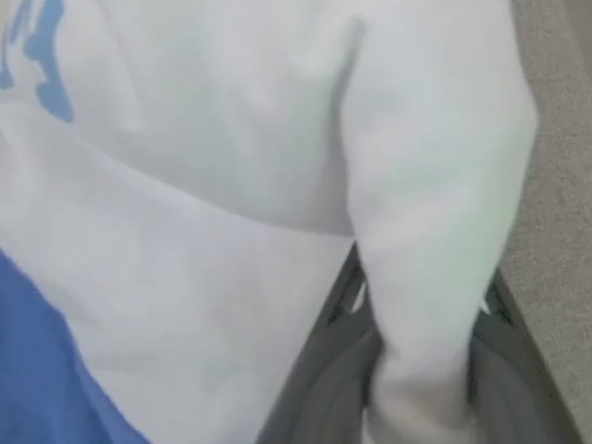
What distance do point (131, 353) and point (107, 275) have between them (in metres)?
0.02

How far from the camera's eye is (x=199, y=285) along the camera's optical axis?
114 millimetres

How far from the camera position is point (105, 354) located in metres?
0.12

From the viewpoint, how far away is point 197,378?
0.11 m

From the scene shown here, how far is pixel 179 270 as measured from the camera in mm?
115

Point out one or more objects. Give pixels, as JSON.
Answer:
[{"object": "garment", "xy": [165, 169]}]

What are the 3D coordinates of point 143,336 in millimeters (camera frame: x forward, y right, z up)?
(119, -30, -23)

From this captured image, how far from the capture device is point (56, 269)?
12.4cm

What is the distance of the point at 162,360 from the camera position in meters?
0.12

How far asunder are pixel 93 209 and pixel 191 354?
36 mm

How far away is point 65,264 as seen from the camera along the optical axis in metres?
0.12

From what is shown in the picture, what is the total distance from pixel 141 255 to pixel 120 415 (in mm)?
34

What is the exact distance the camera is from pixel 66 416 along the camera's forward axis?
0.14 metres

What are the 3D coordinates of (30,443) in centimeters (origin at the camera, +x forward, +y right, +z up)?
(13.8, -5.8, -4.9)
